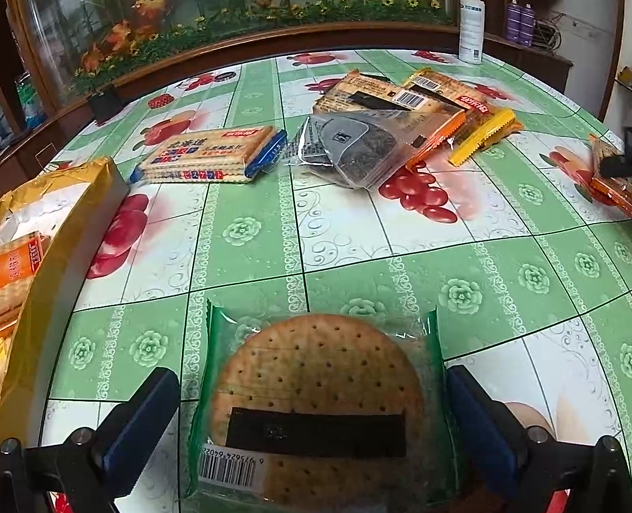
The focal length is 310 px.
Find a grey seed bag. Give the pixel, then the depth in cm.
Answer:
(354, 150), 16.1 cm

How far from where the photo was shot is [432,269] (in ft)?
0.482

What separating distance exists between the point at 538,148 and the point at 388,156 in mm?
190

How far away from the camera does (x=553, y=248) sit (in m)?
0.148

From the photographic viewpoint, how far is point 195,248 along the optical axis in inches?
6.83

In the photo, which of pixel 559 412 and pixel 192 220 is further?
pixel 192 220

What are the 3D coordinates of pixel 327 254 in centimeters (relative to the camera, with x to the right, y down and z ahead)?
(0.6, -0.1, 16.0)

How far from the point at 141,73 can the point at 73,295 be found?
117.1 cm

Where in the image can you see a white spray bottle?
(471,25)

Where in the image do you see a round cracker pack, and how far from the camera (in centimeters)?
(319, 411), 8.5 centimeters

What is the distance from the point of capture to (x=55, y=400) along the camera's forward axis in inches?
4.35

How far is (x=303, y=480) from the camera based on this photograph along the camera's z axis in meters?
0.072

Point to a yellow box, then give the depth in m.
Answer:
(48, 270), 0.130 m

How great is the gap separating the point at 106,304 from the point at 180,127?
0.785 feet

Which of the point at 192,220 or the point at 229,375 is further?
the point at 192,220

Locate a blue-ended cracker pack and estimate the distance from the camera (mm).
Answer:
(208,155), 204 mm

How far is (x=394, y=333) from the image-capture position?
0.127m

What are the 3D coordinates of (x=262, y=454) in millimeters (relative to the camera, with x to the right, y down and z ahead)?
(-16, 58, 77)

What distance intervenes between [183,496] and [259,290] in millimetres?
102

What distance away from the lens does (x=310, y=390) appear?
0.293 ft

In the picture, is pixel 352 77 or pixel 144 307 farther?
pixel 352 77

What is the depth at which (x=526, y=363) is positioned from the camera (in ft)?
0.355
